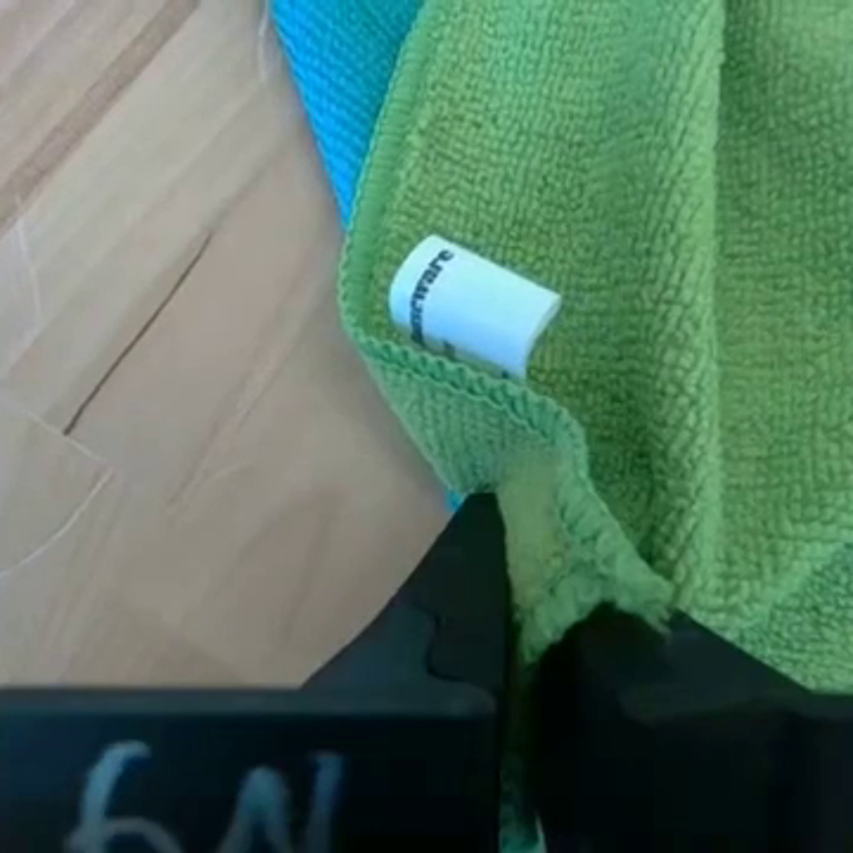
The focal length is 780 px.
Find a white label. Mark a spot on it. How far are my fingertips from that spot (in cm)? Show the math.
Where the fingertips would meet: at (505, 559), depth ≈ 10.9 cm
White label: at (472, 302), depth ≈ 11.0 cm
Ahead = object depth - fingertip depth = 11.0 - 10.9 = 0.1 cm
Right of the fingertips ≈ -0.5 cm
Down from the fingertips ≈ -3.6 cm
Straight-line distance = √(ahead² + right² + down²) = √(0.1² + (-0.5)² + (-3.6)²) = 3.6 cm
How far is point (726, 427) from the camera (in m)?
0.116
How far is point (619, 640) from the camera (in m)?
0.068
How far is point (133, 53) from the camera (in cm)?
12.5
